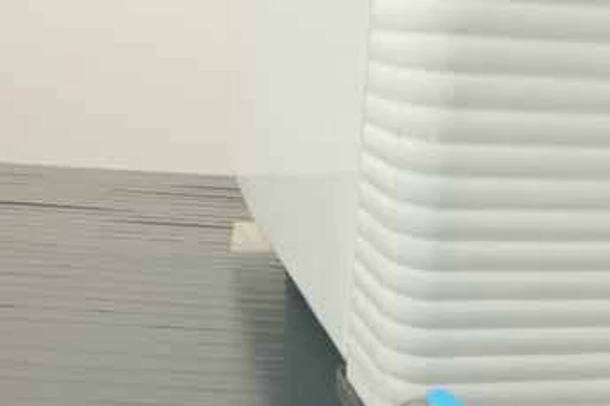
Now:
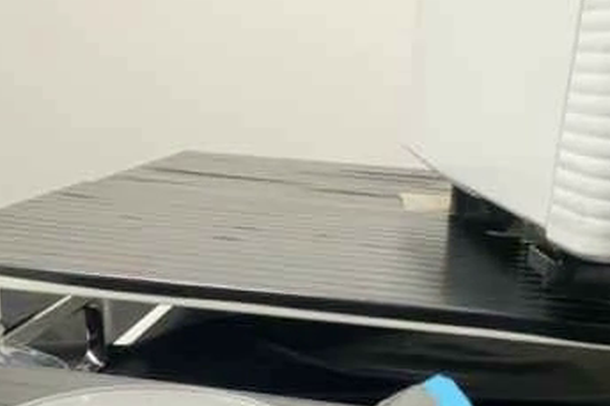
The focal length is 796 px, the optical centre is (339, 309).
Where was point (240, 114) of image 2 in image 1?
[61, 114]
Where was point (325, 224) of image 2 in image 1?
[117, 285]
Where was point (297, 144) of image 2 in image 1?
[131, 147]
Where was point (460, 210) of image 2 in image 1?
hidden
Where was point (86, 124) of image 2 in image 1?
out of view
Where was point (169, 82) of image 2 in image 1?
out of view
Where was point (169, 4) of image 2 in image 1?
out of view
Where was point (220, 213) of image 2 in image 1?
out of view
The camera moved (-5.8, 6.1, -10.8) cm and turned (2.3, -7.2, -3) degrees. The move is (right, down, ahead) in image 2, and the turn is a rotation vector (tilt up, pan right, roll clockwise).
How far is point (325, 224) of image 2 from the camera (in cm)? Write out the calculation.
Same point in image 1: (117, 285)
Lens distortion: small
With the camera's turn undone = (117, 285) rotated by (-2.3, 7.2, 3) degrees = (222, 309)
Shift in x = 222 − 325 = -103 px
Pixels from centre = 222 − 339 = -117 px
Depth = (focal length × move right − pixels from centre × move ahead) ÷ shift = (796 × (-5.8) − (-117) × (-10.8)) ÷ (-103) = (-4616.8 − 1263.6) ÷ (-103) = -5880.4 ÷ (-103) = 57.1 cm
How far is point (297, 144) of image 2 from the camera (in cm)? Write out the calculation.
Same point in image 1: (131, 147)
Lens distortion: small
With the camera's turn undone = (131, 147) rotated by (-2.3, 7.2, 3) degrees = (244, 176)
Shift in x = 244 − 297 = -53 px
Pixels from centre = 244 − 339 = -95 px
Depth = (focal length × move right − pixels from centre × move ahead) ÷ shift = (796 × (-5.8) − (-95) × (-10.8)) ÷ (-53) = (-4616.8 − 1026) ÷ (-53) = -5642.8 ÷ (-53) = 106.5 cm
